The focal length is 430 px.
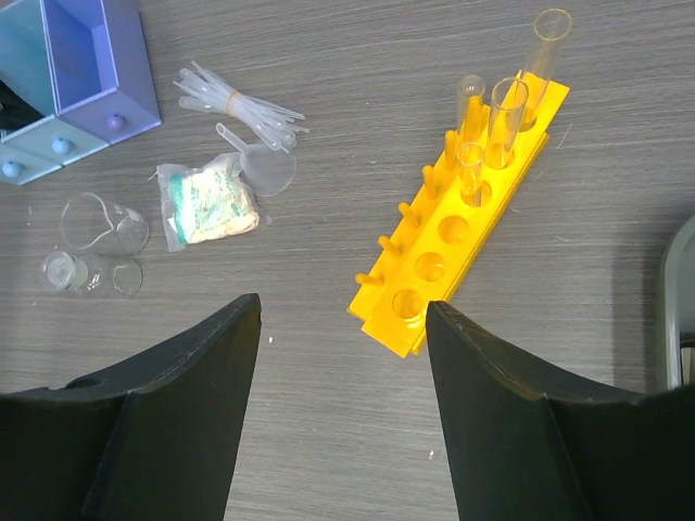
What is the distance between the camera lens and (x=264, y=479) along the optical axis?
0.412 metres

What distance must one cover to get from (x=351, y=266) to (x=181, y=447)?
0.339 m

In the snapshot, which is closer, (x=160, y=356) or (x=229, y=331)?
(x=160, y=356)

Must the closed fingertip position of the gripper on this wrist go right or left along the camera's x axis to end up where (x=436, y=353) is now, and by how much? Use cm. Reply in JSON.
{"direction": "right", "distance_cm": 3.0}

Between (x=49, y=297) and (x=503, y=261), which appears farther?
(x=49, y=297)

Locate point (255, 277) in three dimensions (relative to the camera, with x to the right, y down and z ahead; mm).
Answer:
(-97, 18, 443)

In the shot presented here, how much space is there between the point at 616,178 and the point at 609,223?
0.132 feet

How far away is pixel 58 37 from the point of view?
18.86 inches

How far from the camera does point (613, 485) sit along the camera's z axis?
0.169ft

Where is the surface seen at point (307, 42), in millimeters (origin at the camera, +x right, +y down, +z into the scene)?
(-45, -238, 464)

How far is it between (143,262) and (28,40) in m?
0.316

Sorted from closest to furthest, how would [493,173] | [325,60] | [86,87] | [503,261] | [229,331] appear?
[229,331], [493,173], [503,261], [325,60], [86,87]

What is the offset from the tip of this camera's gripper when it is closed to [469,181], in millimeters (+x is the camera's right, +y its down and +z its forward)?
(87, -73, 148)

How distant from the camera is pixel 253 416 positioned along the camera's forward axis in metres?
0.423

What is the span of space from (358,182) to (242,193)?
0.396 feet

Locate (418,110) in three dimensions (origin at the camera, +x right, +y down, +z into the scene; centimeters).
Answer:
(6.9, -15.0, 42.3)

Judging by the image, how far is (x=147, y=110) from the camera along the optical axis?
1.558 ft

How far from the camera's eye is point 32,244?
522mm

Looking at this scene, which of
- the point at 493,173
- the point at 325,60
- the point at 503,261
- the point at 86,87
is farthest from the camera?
the point at 86,87

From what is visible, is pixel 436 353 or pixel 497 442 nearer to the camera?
pixel 497 442

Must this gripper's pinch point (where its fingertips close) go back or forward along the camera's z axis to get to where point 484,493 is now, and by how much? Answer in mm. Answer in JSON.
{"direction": "back", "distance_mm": 61}

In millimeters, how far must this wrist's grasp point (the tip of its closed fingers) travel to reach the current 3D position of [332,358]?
273

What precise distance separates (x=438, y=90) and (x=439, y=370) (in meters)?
0.359

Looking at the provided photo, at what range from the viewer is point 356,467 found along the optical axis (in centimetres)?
39.2

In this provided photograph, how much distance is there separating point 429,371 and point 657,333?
0.597ft

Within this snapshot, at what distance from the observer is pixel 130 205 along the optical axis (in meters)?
0.494

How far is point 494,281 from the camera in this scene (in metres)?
0.384
